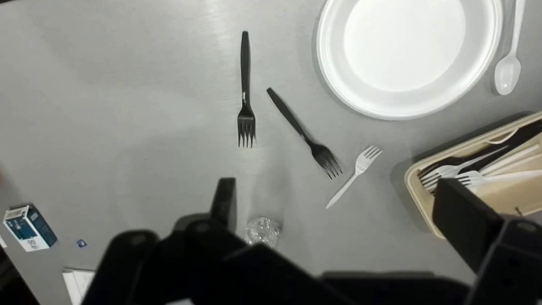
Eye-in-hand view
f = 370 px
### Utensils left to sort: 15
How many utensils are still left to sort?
15 utensils

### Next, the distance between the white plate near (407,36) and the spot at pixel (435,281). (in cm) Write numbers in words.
Forty-six centimetres

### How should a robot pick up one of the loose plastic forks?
Grip it gently by the handle

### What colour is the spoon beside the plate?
White

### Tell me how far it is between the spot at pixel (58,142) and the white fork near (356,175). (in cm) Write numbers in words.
Fifty-two centimetres

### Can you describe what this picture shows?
A robot's gripper is above a grey table with a white plate, black and white plastic cutlery, a tan tray holding more utensils, a clear object and a small blue and white box.

